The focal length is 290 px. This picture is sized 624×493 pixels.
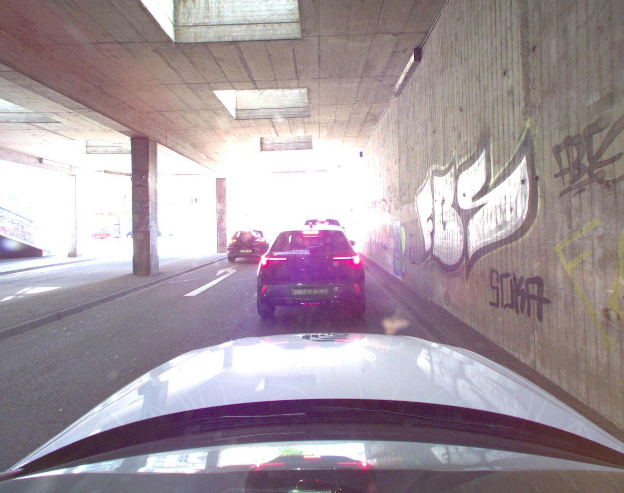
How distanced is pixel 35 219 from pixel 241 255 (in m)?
14.9

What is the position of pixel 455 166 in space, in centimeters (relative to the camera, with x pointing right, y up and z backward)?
(216, 119, -418)

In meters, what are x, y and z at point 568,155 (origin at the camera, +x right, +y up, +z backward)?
(2.10, 0.73, -2.23)

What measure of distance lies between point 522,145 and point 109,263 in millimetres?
16052

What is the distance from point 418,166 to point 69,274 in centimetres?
1171

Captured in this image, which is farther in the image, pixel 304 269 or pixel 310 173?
pixel 310 173

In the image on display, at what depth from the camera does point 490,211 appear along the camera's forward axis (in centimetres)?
338

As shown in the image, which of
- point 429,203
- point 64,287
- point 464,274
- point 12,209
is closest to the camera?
point 464,274

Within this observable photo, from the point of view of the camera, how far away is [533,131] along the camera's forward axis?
259cm

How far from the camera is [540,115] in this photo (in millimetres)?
2508

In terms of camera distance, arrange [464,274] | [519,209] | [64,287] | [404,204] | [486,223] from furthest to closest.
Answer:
[64,287]
[404,204]
[464,274]
[486,223]
[519,209]

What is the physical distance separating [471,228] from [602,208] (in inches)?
72.1

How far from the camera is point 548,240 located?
2.54 meters

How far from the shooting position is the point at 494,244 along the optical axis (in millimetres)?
3322

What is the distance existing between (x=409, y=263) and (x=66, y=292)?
7.69 meters

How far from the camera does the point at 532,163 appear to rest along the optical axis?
2635mm

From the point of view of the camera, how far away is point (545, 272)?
8.50 ft

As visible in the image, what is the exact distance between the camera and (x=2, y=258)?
15.6 metres

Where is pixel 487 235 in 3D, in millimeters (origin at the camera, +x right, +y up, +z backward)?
(2158, 134, -3470)

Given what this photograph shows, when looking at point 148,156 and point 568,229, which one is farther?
point 148,156

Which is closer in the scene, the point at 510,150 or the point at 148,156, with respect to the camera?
the point at 510,150

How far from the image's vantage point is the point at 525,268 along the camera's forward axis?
2.85 m

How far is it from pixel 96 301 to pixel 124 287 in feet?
4.28
